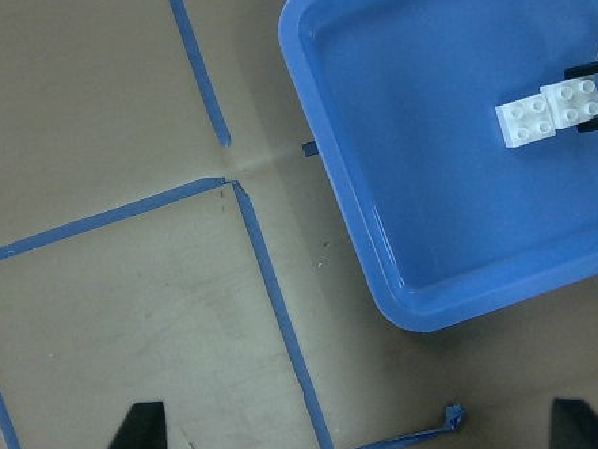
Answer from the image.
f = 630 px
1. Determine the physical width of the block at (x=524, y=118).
0.036 m
